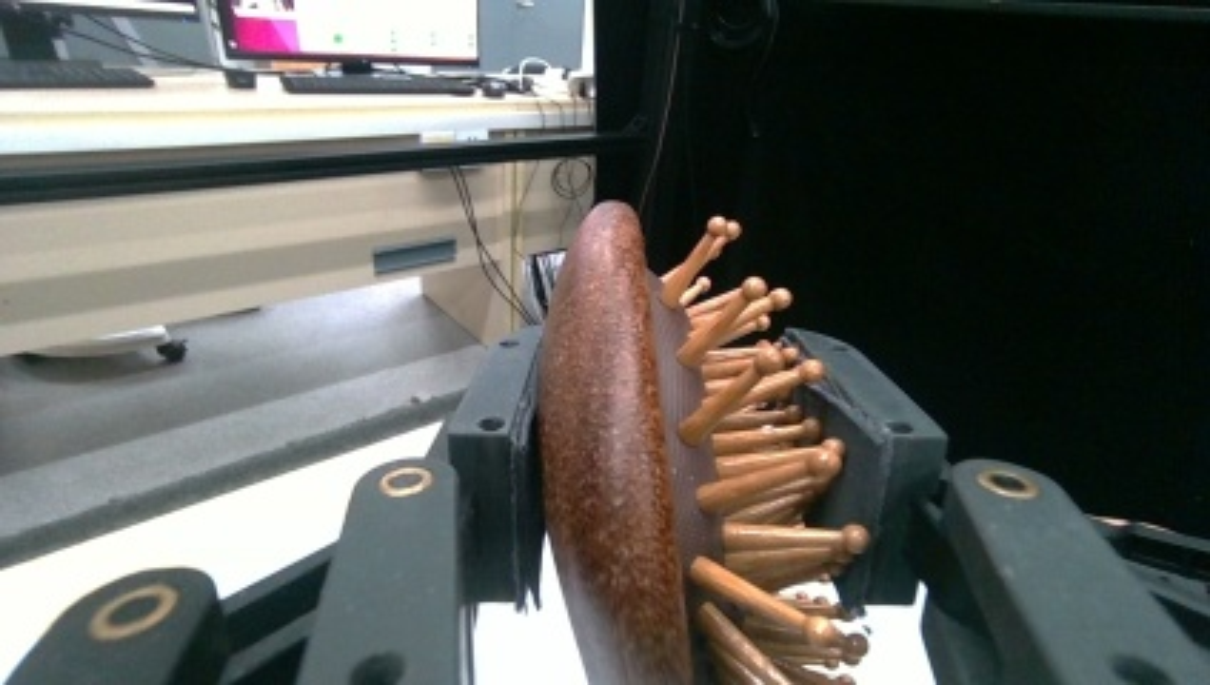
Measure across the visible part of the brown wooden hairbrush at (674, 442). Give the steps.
Actual span ≈ 4.1 cm
Edges: (540, 442), (834, 442)
Span in the image = 834 - 540 = 294 px
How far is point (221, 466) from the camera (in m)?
1.361
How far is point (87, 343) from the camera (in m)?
1.577
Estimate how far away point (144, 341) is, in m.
1.637
